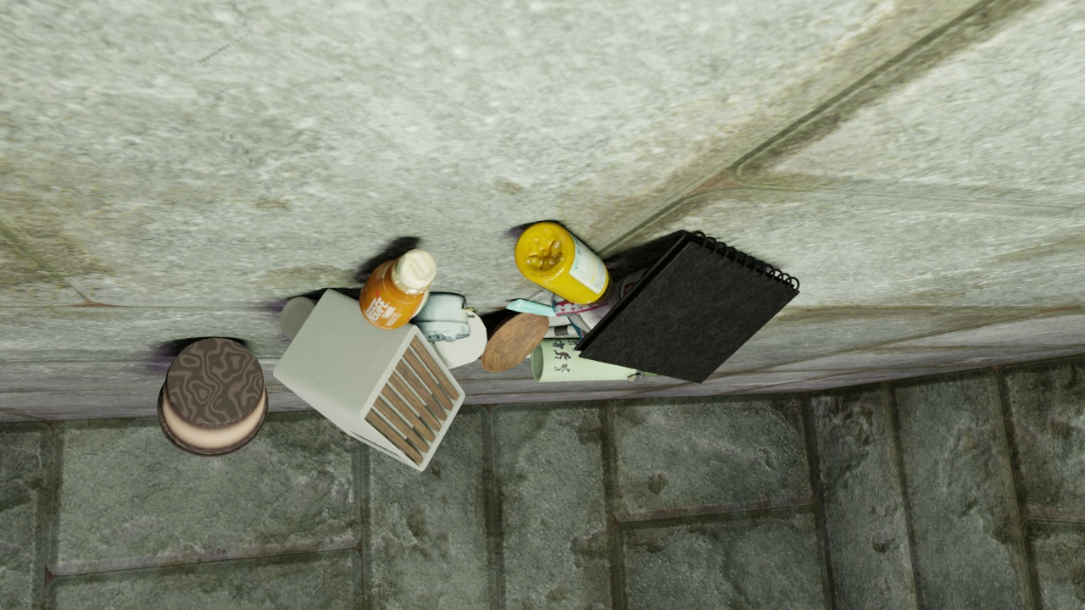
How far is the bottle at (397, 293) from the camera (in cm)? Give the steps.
Edges: (423, 250), (373, 325)
Actual size across the view ≈ 8.6 cm
Size in pixels = √((423 - 373)² + (325 - 250)²) = 90 px
Focal length ≈ 780 px
Distance from the camera = focal length · actual size / size in pixels = 780 · 8.6 / 90 = 74.5 cm
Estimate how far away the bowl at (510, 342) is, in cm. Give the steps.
Edges: (488, 371), (544, 315)
Actual size across the view ≈ 11.0 cm
Size in pixels = √((544 - 488)² + (371 - 315)²) = 79 px
Distance from the camera = focal length · actual size / size in pixels = 780 · 11.0 / 79 = 108.6 cm
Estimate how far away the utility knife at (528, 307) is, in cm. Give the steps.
Edges: (505, 306), (556, 313)
Actual size across the view ≈ 6.7 cm
Size in pixels = √((556 - 505)² + (313 - 306)²) = 51 px
Distance from the camera = focal length · actual size / size in pixels = 780 · 6.7 / 51 = 102.5 cm
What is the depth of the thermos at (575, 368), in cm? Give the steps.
Edges: (531, 374), (656, 374)
Actual size across the view ≈ 22.0 cm
Size in pixels = 656 - 531 = 125 px
Distance from the camera = focal length · actual size / size in pixels = 780 · 22.0 / 125 = 137.3 cm
